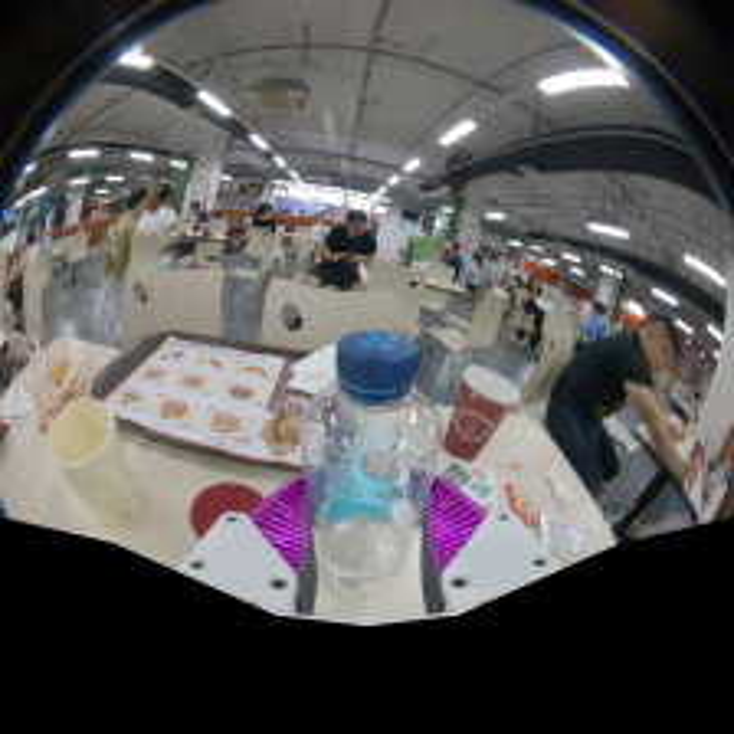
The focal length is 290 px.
z offset the surface at (326, 165) from the surface at (348, 145) (centimeters) = 106.9
real distance the surface at (601, 401) to the surface at (181, 404) (centimeters) = 133.7
the surface at (601, 401) z-depth (centimeters) = 87.2
Distance (the surface at (348, 145), the surface at (326, 165)) (centimeters) = 129.6
the surface at (181, 404) camera range (centimeters) = 34.6
lens-to-surface at (335, 476) distance (centimeters) = 9.2
